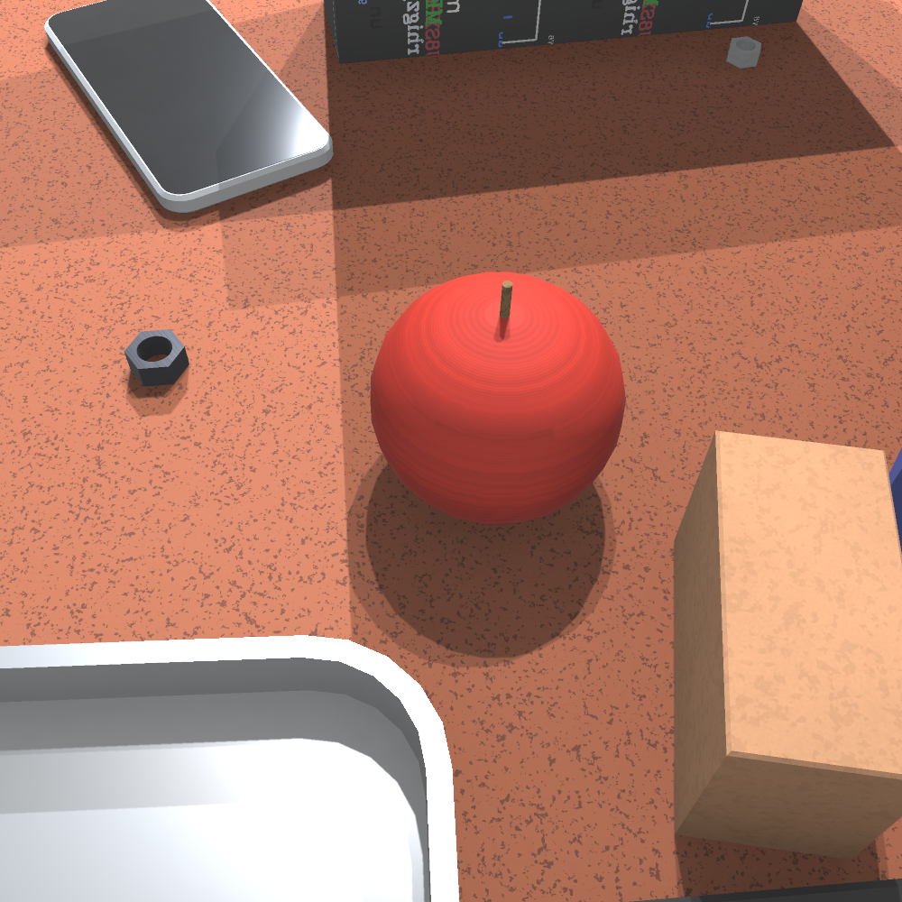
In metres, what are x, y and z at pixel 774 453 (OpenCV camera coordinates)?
(0.077, 0.001, 0.239)

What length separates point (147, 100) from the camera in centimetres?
39.3

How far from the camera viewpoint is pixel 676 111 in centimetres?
41.1

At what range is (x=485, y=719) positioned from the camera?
0.250 metres

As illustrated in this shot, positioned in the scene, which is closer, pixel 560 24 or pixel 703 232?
pixel 703 232

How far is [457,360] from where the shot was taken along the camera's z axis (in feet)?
0.796

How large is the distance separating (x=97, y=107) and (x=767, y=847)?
0.349m

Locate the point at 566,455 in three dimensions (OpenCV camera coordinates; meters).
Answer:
(0.029, 0.001, 0.247)

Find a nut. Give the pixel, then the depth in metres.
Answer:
[154, 347], 0.319 metres

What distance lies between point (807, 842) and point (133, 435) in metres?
0.213

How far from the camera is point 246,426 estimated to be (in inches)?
12.02

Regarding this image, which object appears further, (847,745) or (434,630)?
(434,630)

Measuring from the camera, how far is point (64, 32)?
421 mm

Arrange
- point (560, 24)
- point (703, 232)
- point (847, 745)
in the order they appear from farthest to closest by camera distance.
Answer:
point (560, 24) → point (703, 232) → point (847, 745)

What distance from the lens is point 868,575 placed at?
218mm

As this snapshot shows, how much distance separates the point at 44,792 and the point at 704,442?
0.204 metres

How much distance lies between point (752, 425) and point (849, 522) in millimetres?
87

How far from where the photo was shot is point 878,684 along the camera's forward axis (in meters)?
0.203
